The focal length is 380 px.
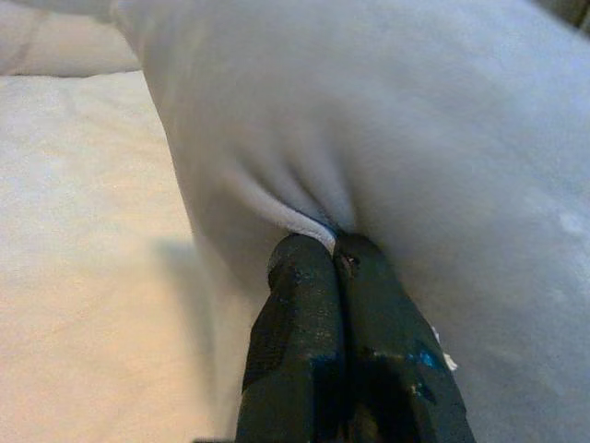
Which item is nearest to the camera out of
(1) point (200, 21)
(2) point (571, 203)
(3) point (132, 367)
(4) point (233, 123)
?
(2) point (571, 203)

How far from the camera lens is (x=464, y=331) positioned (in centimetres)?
8.0

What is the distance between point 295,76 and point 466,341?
7.7cm

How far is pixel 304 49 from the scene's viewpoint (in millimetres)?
102

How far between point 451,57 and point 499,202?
0.135 ft

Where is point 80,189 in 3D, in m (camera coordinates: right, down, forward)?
(-0.299, -0.043, 0.506)

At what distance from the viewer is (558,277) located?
7.2cm

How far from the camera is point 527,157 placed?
84 millimetres

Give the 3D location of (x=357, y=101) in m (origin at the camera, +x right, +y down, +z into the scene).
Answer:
(0.014, -0.029, 0.092)

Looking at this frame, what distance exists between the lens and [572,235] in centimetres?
7.4

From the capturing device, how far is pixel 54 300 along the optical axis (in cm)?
35.8

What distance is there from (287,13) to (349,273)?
0.079 metres

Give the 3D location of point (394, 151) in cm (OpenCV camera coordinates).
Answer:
(2.2, -1.6, 8.6)

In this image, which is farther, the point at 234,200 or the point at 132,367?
the point at 132,367

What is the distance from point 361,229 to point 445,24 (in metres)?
0.060

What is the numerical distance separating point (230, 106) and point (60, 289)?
0.350 meters

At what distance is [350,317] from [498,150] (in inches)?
2.06

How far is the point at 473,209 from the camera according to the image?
0.080 m

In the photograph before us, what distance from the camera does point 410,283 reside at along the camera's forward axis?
0.291 ft

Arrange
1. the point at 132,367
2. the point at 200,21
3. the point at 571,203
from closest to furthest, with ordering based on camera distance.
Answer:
1. the point at 571,203
2. the point at 200,21
3. the point at 132,367

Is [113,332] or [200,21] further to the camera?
[113,332]

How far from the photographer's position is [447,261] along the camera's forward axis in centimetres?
8.2
